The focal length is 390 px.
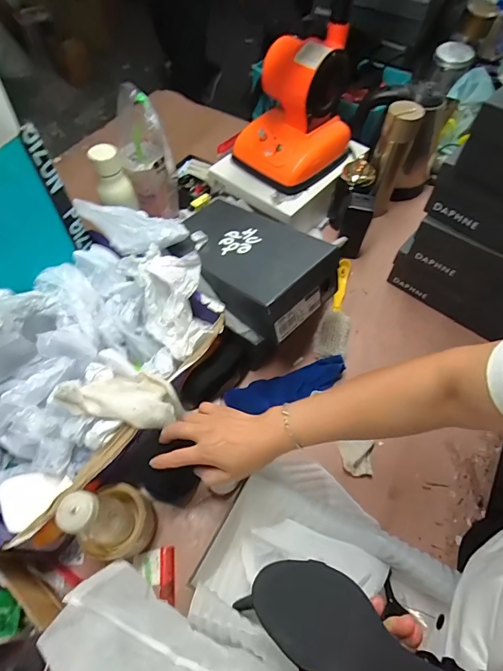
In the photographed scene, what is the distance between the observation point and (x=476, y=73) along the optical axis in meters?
1.036

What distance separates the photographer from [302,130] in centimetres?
76.7

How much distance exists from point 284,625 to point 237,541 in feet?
0.714

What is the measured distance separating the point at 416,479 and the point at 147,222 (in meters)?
0.596

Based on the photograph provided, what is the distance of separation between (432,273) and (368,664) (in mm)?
600

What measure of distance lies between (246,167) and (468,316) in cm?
53.2

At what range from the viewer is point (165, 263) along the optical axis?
1.869 ft

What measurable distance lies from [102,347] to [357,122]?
77.9 cm

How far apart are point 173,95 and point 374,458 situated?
1119mm

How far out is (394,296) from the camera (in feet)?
2.623

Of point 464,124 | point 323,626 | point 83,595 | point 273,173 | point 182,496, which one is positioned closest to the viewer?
point 323,626

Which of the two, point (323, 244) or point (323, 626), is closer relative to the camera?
point (323, 626)

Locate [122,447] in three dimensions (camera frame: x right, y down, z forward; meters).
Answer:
(-0.164, 0.142, 0.492)

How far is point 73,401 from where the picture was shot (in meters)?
0.497

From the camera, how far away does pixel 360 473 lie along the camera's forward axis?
606mm

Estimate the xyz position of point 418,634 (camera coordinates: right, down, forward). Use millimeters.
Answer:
(139, 249, 319)

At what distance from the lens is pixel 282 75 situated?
26.27 inches

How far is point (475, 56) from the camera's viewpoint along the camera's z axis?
1.037 m

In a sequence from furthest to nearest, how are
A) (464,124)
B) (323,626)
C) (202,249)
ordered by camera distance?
(464,124)
(202,249)
(323,626)

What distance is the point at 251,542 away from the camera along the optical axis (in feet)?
1.686

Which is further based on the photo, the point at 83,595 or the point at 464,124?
the point at 464,124

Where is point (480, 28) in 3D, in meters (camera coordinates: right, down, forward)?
(0.595, -0.797, 1.001)

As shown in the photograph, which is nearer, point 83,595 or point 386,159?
point 83,595
